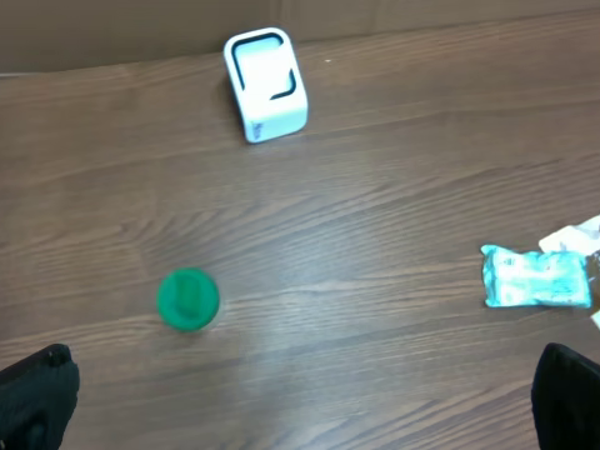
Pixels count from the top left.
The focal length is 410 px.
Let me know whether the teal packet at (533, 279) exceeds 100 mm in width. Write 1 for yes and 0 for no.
0
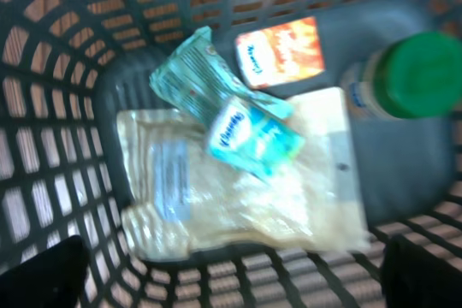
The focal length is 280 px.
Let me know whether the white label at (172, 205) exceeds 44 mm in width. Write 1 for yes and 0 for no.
0
